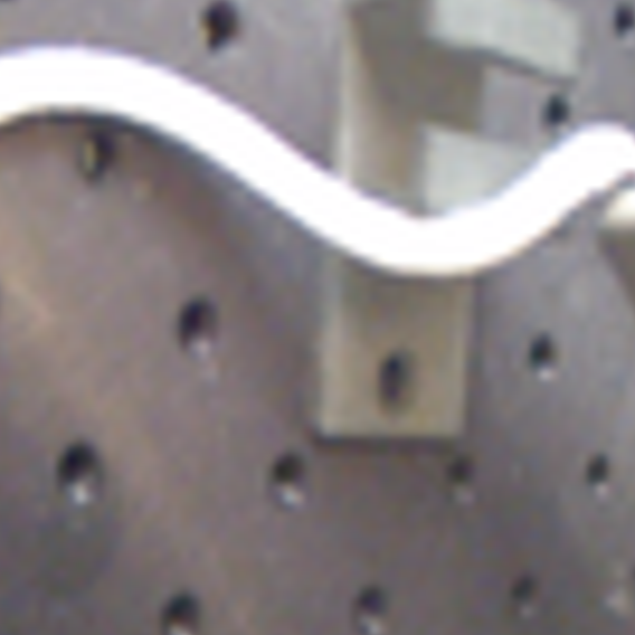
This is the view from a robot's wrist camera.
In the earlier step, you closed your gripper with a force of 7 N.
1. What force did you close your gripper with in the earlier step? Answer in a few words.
A force of 7 N
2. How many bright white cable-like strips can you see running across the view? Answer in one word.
One
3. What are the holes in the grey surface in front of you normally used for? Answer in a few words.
Bolting things to the surface
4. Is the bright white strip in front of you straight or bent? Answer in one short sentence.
It is bent into a wavy curve.
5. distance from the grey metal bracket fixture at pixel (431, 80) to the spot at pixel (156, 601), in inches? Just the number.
3.1
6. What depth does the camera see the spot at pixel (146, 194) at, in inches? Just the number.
5.8
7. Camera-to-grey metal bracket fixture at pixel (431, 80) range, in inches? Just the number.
6.5
